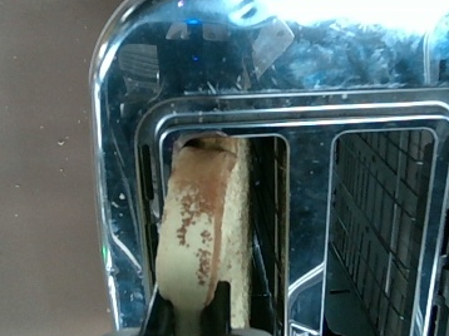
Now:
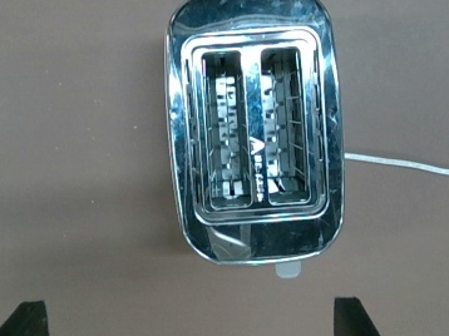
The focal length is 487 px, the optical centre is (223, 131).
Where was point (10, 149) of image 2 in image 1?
out of view
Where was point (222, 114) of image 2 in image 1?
hidden
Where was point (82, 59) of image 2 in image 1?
out of view
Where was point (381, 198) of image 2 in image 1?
out of view
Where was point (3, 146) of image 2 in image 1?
out of view
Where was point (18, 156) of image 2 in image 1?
out of view
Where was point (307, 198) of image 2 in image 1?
out of view
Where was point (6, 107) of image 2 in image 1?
out of view
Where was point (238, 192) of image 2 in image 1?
out of view
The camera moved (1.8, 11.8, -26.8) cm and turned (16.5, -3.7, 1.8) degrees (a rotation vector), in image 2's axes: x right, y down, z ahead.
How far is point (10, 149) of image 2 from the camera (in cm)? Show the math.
Match in image 1: out of view, so can't triangulate
Estimated depth ≈ 61.6 cm
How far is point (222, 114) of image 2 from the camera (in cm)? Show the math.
Match in image 1: hidden, so can't triangulate
Estimated depth ≈ 49.8 cm
